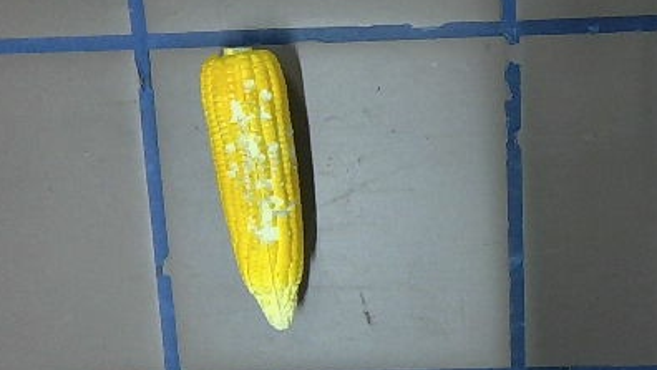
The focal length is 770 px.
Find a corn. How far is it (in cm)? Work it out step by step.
Position in the image: (243, 82)
Endpoints: (238, 48), (275, 328)
Size in the image = √((275 - 238)² + (328 - 48)²) = 282 px
Real size ≈ 18.0 cm
Distance = focal length · real size / size in the image = 770 · 18.0 / 282 = 49.1 cm
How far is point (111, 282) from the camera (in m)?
0.522
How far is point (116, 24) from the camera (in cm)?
49.1
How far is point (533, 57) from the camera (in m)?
0.490
